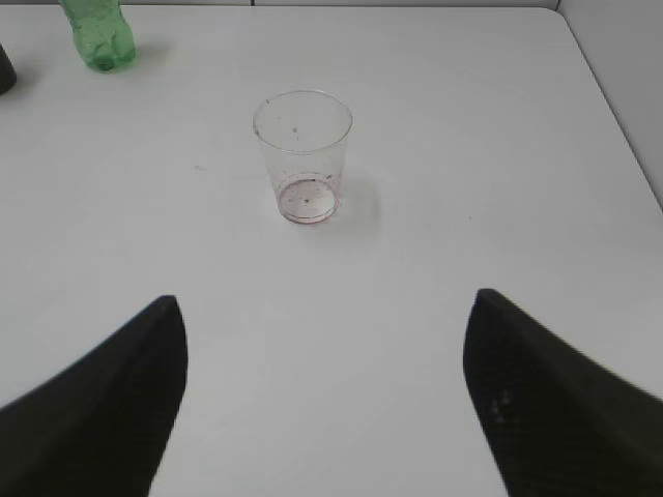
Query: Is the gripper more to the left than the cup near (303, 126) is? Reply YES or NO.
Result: NO
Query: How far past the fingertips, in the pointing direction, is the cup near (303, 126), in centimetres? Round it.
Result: around 32 cm
